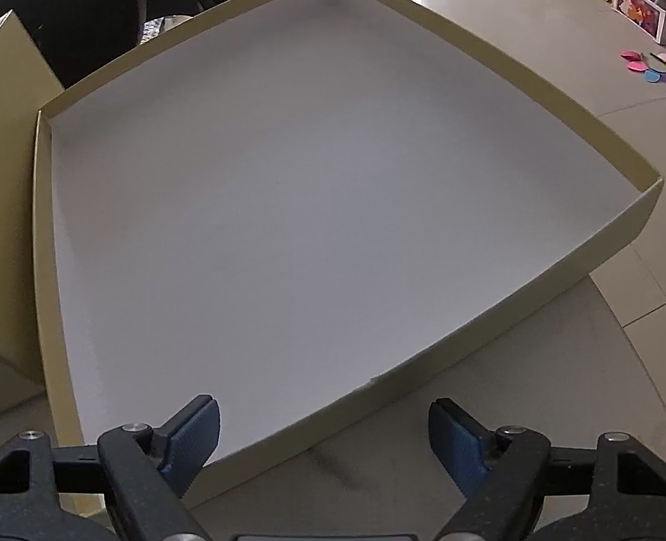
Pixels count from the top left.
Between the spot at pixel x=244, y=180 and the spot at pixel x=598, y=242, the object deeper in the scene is the spot at pixel x=244, y=180.
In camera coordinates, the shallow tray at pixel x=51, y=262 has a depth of 8.4 inches.
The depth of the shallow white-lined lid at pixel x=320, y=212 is 7.8 inches.
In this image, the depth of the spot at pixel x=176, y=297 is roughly 7.5 inches.
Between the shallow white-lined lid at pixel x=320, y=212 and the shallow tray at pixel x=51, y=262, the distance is 5.5 inches.
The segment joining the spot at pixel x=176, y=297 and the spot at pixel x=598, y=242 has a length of 6.4 inches.
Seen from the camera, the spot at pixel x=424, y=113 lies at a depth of 8.5 inches.
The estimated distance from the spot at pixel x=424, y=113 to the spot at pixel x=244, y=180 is 3.6 inches.
